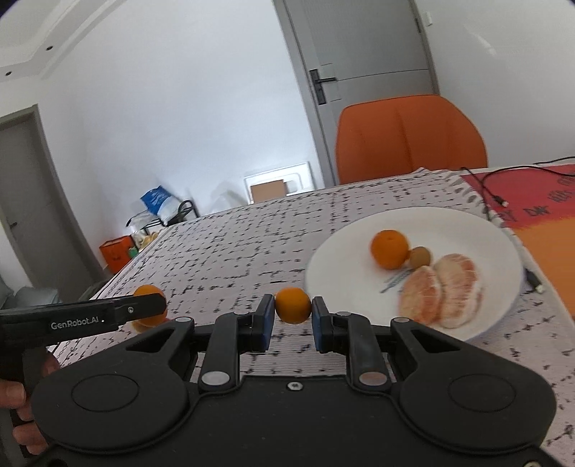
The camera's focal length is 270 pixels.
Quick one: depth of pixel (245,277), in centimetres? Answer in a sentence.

I'd say 34.0 cm.

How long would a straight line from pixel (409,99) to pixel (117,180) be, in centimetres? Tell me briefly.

Roughly 232.5 cm in a straight line.

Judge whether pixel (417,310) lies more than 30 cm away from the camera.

no

